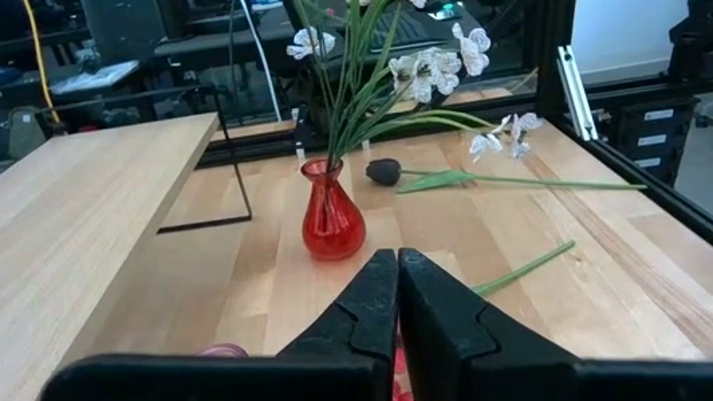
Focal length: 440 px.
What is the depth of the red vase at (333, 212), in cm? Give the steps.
True size ~ 9.6 cm
Edges: (333, 169), (333, 259)
Size in the image = 259 - 169 = 90 px
Depth = focal length * true size / size in the image = 440 * 9.6 / 90 = 46.9 cm
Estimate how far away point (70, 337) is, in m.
0.208
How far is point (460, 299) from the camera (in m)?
0.076
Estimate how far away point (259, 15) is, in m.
1.041
